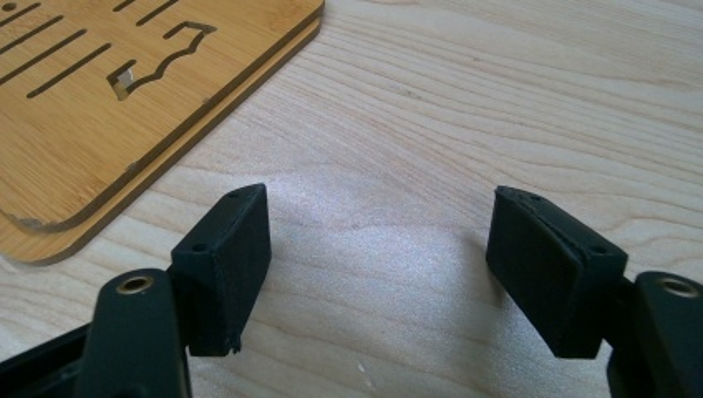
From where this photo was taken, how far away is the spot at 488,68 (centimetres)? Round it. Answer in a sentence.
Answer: The range from the camera to the spot at 488,68 is 14 centimetres.
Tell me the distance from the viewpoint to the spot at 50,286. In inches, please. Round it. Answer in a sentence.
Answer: The range from the camera to the spot at 50,286 is 4 inches.
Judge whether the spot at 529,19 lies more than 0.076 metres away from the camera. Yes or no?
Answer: Yes.
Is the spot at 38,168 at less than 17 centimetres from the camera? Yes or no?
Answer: Yes.
